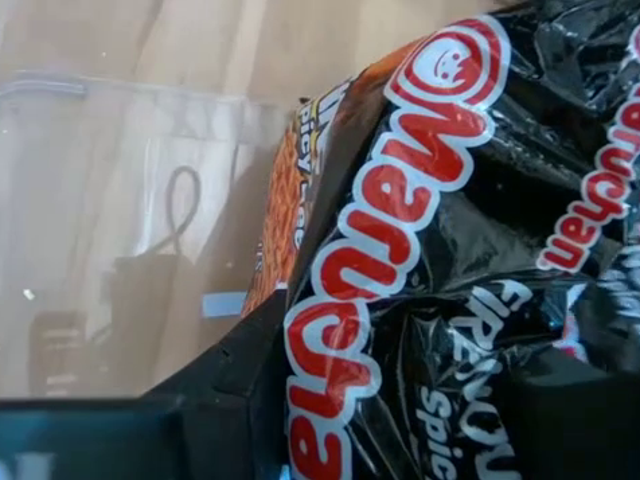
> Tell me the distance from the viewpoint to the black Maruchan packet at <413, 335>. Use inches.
roughly 3 inches
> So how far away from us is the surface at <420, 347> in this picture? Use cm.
roughly 7 centimeters
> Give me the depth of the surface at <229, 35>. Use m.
roughly 0.19 meters
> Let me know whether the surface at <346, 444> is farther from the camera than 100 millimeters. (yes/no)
no
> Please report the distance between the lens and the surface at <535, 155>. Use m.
roughly 0.08 meters
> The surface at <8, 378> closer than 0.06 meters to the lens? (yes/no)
no
